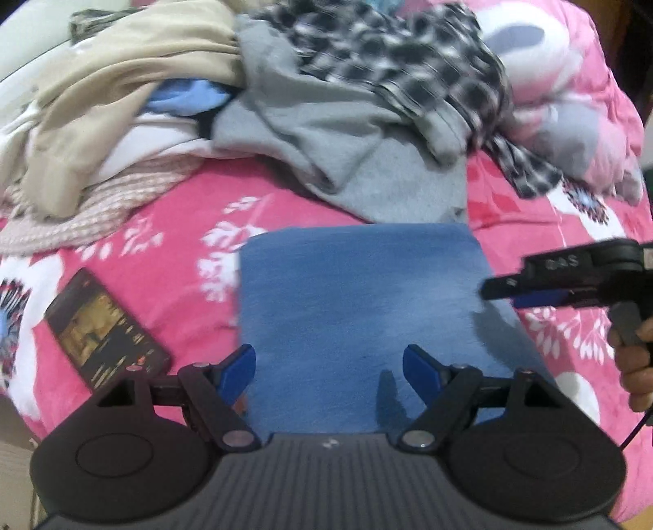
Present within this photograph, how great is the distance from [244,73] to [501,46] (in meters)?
0.44

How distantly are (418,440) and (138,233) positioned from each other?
33.2cm

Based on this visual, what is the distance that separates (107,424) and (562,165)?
0.70 meters

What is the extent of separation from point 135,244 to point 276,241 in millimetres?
179

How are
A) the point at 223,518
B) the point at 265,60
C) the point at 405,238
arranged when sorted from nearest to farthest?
the point at 223,518 → the point at 405,238 → the point at 265,60

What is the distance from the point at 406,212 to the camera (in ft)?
1.08

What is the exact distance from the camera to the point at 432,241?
24.7 cm

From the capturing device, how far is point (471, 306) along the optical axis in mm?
212

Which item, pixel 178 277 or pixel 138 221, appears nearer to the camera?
pixel 178 277

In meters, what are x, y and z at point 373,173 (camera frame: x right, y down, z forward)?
(0.053, -0.125, 0.337)

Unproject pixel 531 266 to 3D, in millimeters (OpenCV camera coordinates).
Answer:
(126, -9, 159)

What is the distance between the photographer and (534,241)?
1.113ft

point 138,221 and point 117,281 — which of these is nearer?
point 117,281

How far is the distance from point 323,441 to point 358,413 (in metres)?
0.10

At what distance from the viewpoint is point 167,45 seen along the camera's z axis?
25.1 centimetres

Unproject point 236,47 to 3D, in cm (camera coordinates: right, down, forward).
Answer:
(-12.4, -31.7, 31.0)

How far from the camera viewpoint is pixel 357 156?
327 millimetres

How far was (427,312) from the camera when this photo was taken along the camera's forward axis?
0.666 ft

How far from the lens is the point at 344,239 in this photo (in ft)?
0.73

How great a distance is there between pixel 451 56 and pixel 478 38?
0.342 ft

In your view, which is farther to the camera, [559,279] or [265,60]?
[265,60]

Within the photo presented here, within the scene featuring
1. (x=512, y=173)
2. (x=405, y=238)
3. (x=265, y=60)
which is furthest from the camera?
(x=512, y=173)

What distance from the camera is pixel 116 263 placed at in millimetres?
261
